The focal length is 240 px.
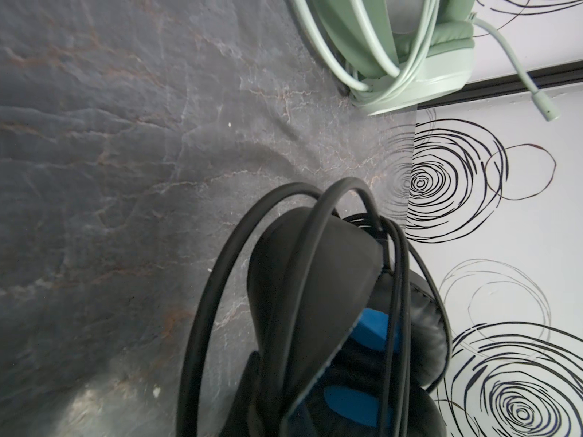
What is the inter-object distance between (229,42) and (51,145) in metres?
0.094

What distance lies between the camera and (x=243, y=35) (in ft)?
0.432

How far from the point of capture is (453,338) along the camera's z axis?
0.617 m

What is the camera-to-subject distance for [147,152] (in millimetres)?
91

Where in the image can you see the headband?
(311, 272)

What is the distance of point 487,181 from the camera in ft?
2.087

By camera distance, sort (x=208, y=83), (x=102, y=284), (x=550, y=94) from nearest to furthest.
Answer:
(x=102, y=284) < (x=208, y=83) < (x=550, y=94)

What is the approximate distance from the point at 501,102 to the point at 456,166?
0.547ft

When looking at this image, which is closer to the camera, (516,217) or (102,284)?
(102,284)

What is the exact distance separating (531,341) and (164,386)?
0.735m

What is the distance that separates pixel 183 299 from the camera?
10.7 centimetres

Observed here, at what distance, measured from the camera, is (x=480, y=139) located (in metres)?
0.657

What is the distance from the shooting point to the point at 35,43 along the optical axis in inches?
2.47

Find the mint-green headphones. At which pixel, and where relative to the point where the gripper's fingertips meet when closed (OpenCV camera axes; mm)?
(406, 75), offset (95, -152, 101)

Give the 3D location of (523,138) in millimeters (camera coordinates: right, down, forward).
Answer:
(528, -171, 617)

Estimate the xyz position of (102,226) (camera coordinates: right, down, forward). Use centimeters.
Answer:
(-6.6, 0.3, 7.9)

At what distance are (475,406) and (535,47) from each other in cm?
71.9

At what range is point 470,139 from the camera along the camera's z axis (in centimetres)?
66.8

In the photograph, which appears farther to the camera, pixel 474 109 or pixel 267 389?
pixel 474 109
